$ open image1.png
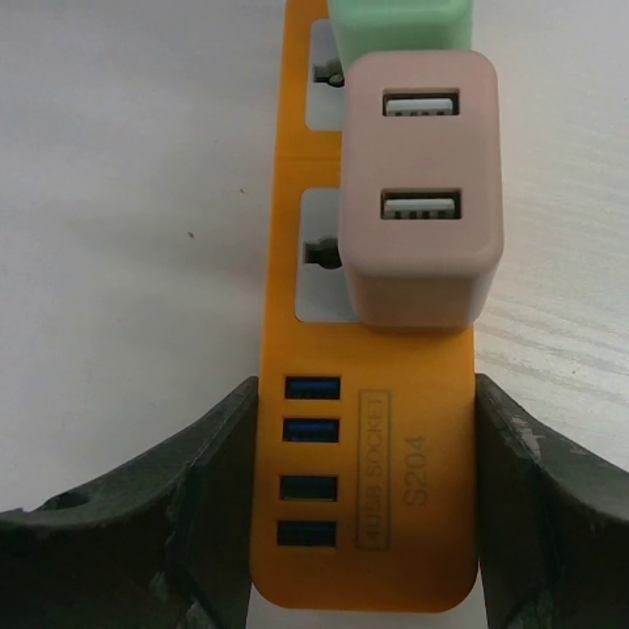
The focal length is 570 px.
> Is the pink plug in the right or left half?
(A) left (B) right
(B) right
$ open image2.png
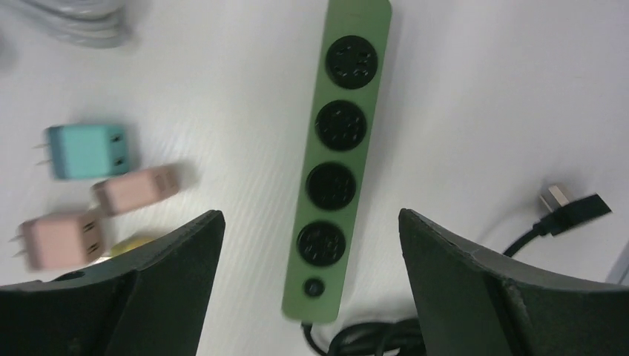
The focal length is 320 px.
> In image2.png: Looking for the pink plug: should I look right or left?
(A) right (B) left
(B) left
